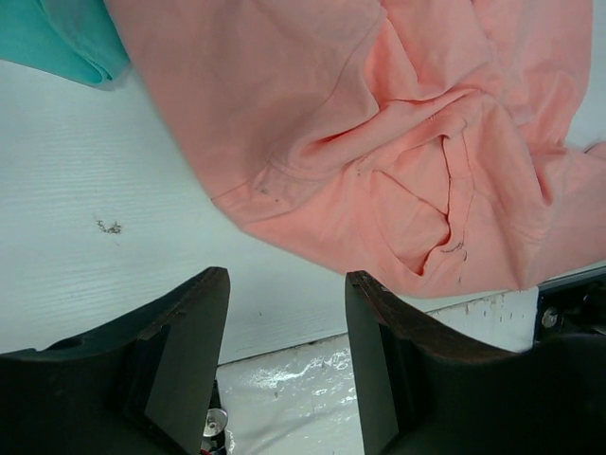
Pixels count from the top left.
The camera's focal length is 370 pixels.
Input: What lateral offset do the fingertips have to make up to be aligned with the cloth at (382, 137) in cm?
Output: About 7.0 centimetres to the right.
Input: Compute the lateral displacement of the teal garment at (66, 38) from the center of the fingertips. Report lengths in cm.
Output: I'd say 13.5 centimetres to the left.
Input: Let me know the depth of the cloth at (382, 137). Report lengths in cm.
Output: Roughly 29.4 centimetres from the viewpoint.
